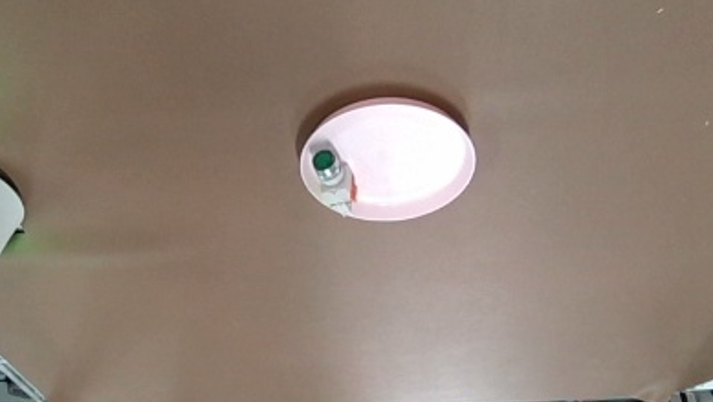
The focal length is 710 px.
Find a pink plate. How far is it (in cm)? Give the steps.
Position in the image: (387, 158)
Edge pixels: (299, 159), (475, 159)
Size in the image = 475 − 299 = 176 px
True size ≈ 18.3 cm
Depth = focal length × true size / size in the image = 710 × 18.3 / 176 = 73.8 cm
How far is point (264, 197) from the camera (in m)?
0.818
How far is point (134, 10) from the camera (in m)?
0.610
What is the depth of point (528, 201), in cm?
81.8
